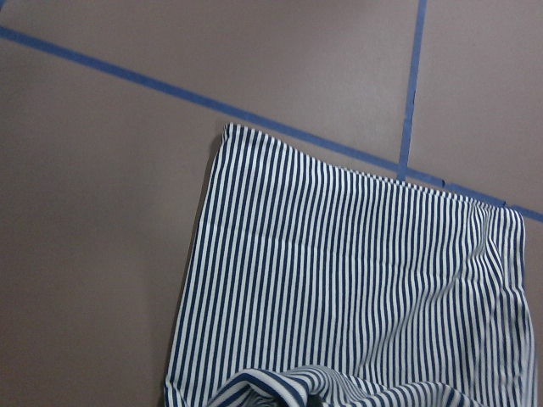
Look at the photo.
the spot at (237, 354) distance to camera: 319 millimeters
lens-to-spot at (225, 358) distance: 316 millimeters
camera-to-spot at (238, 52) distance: 388 millimeters
